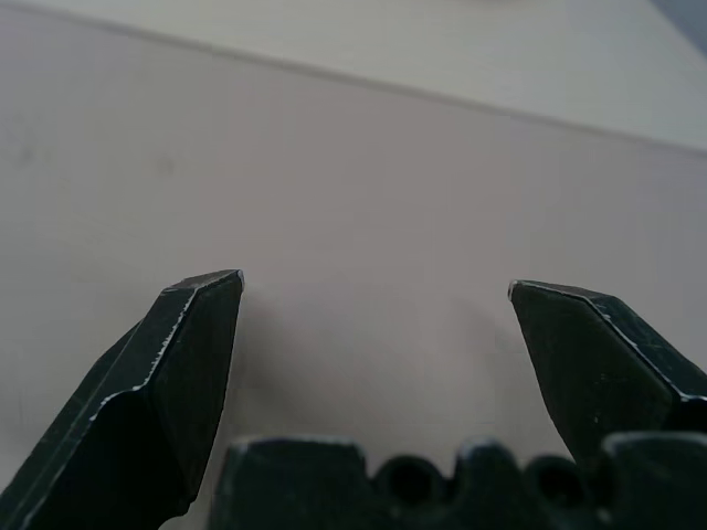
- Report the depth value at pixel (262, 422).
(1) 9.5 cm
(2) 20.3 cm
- 1
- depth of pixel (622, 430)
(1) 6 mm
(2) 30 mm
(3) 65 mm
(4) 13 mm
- 3
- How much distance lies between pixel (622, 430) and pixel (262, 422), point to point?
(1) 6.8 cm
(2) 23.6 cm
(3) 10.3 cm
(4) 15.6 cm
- 1
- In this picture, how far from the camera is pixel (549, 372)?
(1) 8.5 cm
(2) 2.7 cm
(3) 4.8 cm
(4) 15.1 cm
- 1
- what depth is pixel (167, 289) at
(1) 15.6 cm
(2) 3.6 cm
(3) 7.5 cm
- 3
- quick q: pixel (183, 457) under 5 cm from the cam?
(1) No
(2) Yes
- 1
